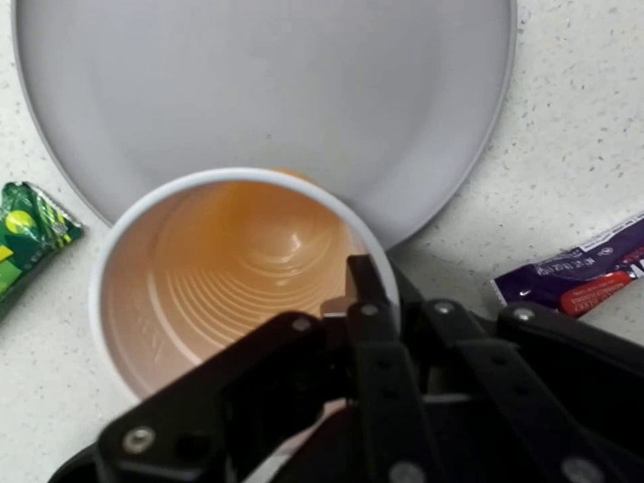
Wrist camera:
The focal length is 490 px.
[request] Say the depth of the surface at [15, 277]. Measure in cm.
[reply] It's roughly 29.1 cm from the lens.
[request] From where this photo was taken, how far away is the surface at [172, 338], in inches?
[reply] It's about 7.4 in away.
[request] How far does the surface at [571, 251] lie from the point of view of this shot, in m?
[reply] Approximately 0.306 m.
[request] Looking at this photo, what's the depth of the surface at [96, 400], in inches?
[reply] The camera is 13.8 in from the surface at [96, 400].
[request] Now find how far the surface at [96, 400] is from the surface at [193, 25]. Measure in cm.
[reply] I get 27.0 cm.
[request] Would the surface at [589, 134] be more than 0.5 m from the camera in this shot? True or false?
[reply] False.
